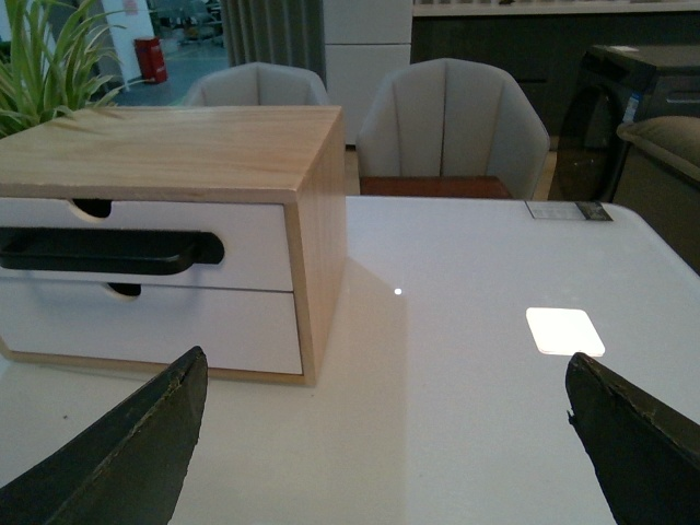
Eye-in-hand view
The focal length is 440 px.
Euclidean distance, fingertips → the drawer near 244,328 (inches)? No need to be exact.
13 inches, roughly.
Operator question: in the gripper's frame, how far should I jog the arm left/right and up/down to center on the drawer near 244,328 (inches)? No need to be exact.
Go 4 inches left and 7 inches down.
